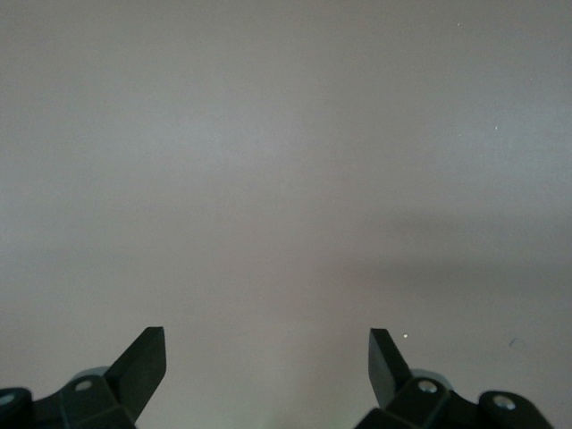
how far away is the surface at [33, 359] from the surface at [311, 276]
approximately 61 cm
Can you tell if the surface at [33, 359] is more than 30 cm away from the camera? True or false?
true
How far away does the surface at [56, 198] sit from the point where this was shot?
approximately 67 cm
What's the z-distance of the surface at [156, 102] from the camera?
approximately 62 cm
